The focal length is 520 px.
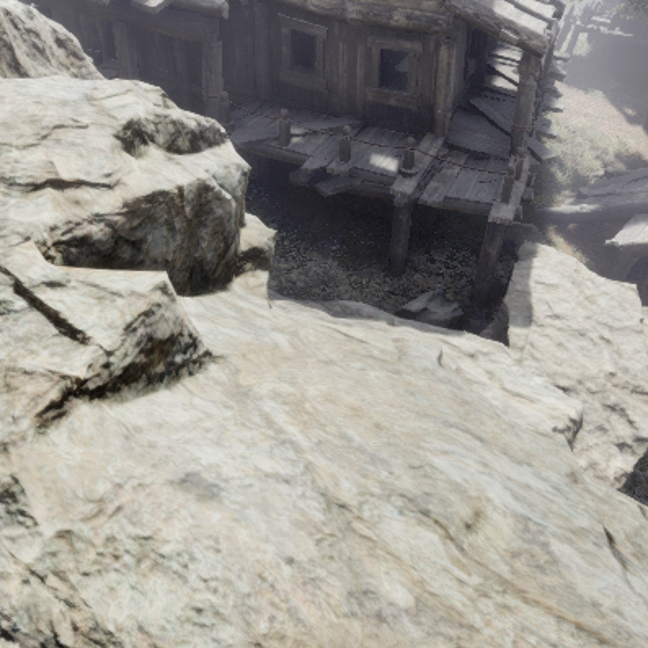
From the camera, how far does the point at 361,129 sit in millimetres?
13345

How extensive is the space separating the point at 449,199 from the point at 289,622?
428 inches

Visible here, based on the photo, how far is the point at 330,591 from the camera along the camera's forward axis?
1.75 metres

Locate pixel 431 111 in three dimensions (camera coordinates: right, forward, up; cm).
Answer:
(270, 1281, 521)

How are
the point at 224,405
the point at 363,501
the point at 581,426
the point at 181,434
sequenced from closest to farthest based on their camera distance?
the point at 363,501 → the point at 181,434 → the point at 224,405 → the point at 581,426

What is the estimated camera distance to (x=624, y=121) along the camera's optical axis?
24050 millimetres

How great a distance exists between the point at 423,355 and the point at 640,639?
2.69 m

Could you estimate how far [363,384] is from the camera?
11.5 ft

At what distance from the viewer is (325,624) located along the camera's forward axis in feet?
5.39

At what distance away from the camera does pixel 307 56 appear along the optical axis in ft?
51.8

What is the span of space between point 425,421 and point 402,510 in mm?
961

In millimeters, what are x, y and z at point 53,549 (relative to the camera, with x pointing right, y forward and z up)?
(-902, 1841, -762)

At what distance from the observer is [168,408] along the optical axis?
2.67 meters

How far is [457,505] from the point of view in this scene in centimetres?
233

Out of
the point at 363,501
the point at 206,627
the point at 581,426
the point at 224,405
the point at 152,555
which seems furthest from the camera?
the point at 581,426

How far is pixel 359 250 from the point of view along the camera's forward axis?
13.2 m

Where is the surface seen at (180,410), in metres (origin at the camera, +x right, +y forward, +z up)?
(-0.70, 2.68, -0.44)

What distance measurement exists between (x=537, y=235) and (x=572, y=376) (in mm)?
7247

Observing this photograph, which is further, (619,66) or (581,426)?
(619,66)

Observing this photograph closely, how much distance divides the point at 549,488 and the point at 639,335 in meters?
8.29

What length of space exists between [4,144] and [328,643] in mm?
4117

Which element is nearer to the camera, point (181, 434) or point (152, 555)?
point (152, 555)

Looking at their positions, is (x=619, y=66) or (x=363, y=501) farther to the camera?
(x=619, y=66)
